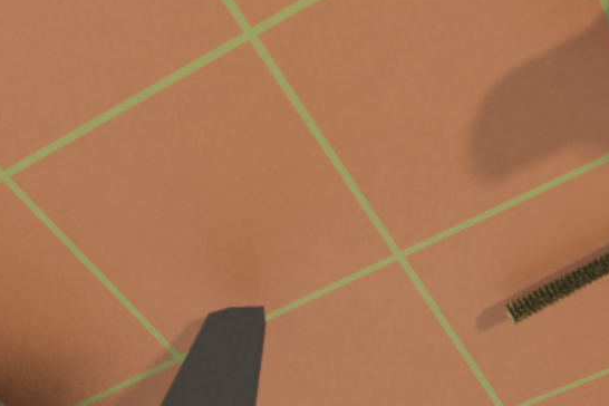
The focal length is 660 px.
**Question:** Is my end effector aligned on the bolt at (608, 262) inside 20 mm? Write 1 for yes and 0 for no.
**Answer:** 1

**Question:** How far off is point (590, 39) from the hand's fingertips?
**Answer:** 0.04 m, roughly.

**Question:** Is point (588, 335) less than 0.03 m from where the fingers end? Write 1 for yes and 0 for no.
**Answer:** 1

